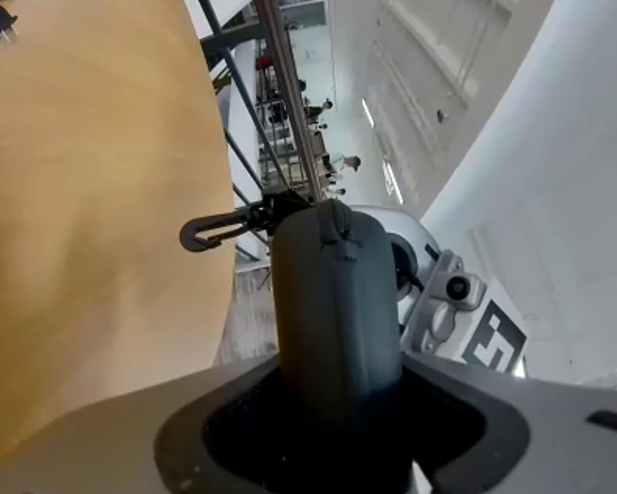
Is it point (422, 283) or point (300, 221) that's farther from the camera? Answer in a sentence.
In terms of distance to the camera, between point (422, 283) and point (300, 221) the larger belongs to point (422, 283).
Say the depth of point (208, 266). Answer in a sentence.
Seen from the camera, point (208, 266) lies at a depth of 49.3 centimeters.
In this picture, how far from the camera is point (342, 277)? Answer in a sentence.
In camera coordinates, point (342, 277) has a depth of 7.2 centimeters.
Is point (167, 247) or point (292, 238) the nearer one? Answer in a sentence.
Looking at point (167, 247) and point (292, 238), the camera sits closer to point (292, 238).
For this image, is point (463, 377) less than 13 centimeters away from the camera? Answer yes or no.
Yes
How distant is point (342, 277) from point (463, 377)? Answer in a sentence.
The vector from point (463, 377) to point (342, 277) has a length of 4.9 centimeters.
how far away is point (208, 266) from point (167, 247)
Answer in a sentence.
The real-world distance between point (167, 247) and point (208, 266) is approximately 13.4 centimeters.
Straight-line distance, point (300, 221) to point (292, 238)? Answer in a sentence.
The actual distance between point (300, 221) and point (292, 238) is close to 0.6 centimeters.
